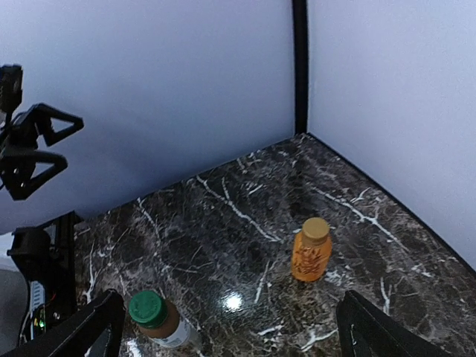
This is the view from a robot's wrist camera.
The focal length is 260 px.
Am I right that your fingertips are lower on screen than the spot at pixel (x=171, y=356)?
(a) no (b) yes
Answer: (a)
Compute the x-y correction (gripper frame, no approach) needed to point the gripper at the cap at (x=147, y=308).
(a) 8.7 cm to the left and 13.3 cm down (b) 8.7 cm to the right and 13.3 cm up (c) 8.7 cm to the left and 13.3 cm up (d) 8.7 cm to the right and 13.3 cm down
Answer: (a)
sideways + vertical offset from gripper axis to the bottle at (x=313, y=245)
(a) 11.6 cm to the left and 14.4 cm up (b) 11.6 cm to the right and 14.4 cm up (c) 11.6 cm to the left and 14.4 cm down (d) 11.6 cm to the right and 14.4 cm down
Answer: (d)
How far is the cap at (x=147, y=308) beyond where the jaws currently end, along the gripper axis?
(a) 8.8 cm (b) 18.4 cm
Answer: (a)
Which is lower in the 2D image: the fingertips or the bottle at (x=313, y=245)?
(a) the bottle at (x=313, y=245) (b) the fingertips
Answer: (b)
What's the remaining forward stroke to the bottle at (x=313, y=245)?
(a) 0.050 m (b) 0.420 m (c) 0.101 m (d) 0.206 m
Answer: (d)
